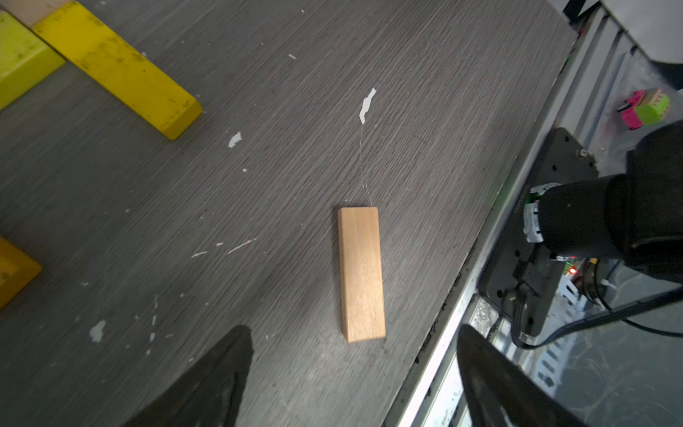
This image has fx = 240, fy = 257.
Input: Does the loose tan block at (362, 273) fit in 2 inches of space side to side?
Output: Yes.
